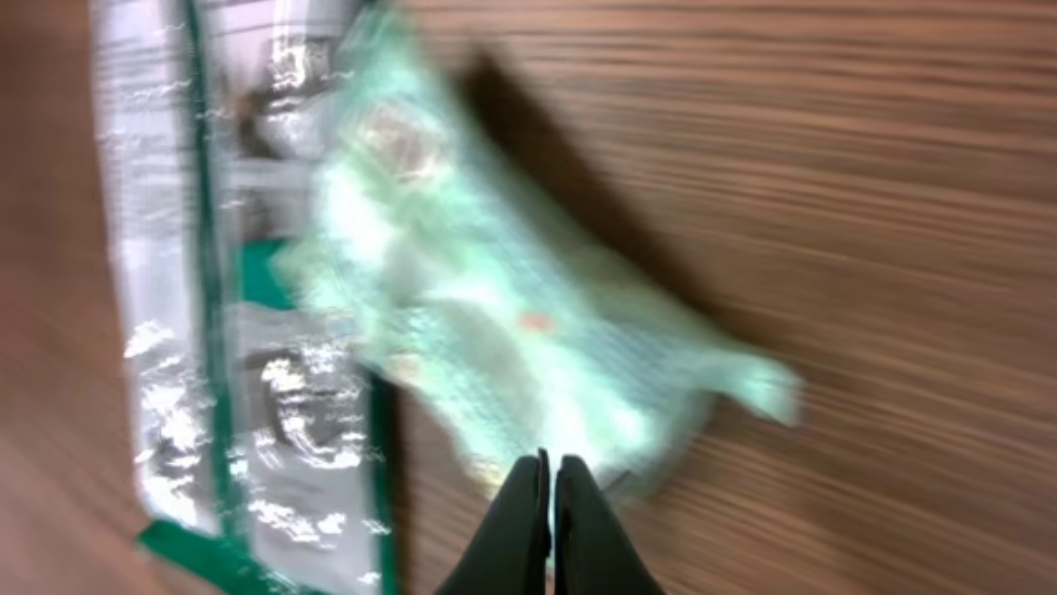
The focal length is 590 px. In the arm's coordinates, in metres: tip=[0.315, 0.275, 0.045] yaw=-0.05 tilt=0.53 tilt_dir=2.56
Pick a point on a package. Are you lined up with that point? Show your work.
Package: pixel (223, 15)
Where the gripper would land: (626, 404)
Error right in the picture ~ -0.136 m
Error up in the picture ~ 0.096 m
Picture right, in the arm's axes = (cos(yaw), sin(yaw)) = (cos(-0.05), sin(-0.05)) = (0.999, -0.050)
Picture up, in the arm's axes = (-sin(yaw), cos(yaw)) = (0.050, 0.999)
Move = error right * picture right + error up * picture up = -0.136 * (0.999, -0.050) + 0.096 * (0.050, 0.999) = (-0.131, 0.103) m
New position = tip + move = (0.315, 0.275) + (-0.131, 0.103) = (0.184, 0.378) m
Length of the move = sqrt((-0.131)**2 + 0.103**2) = 0.167 m
Lined up (within 0.02 m)? 0.167 >= 0.02, so no
